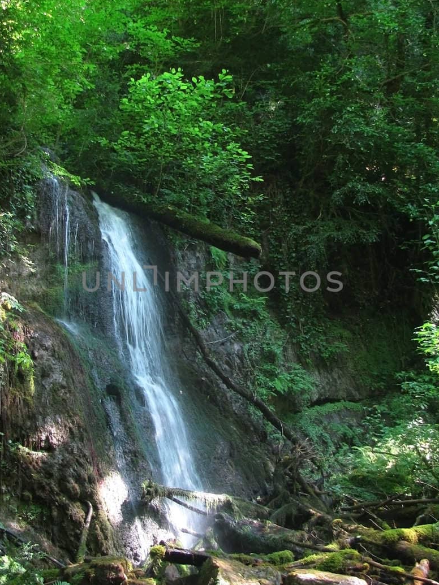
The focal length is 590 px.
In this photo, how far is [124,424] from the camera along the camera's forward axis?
7.86m

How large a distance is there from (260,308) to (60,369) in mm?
5912

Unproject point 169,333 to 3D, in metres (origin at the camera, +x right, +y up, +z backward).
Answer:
(-0.88, -0.72, -10.34)

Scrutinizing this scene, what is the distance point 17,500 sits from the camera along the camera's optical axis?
5798mm

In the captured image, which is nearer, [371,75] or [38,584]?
[38,584]

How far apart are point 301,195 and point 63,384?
28.1 feet

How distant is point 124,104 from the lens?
34.2 ft

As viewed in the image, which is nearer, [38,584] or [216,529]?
[38,584]

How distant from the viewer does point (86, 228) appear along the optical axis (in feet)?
30.9

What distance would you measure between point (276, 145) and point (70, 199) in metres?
6.12

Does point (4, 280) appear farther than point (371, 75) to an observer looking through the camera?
No

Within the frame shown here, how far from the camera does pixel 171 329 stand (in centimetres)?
1041

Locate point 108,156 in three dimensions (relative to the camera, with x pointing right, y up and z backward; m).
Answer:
(-2.12, 2.60, -11.04)

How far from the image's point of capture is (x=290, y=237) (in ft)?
43.6

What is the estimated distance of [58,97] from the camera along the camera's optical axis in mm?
7735

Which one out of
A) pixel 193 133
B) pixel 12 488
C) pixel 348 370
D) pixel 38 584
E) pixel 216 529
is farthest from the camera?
pixel 348 370

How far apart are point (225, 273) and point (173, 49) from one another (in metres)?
5.36

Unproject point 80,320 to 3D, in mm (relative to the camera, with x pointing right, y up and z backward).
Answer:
(-2056, -405, -8606)

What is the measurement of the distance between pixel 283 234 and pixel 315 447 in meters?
4.98

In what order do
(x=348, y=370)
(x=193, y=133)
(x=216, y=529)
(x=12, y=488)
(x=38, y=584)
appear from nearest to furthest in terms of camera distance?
(x=38, y=584)
(x=12, y=488)
(x=216, y=529)
(x=193, y=133)
(x=348, y=370)

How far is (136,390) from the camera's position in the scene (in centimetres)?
851

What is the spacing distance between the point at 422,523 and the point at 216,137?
8451 mm

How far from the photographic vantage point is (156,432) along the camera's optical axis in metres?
8.37
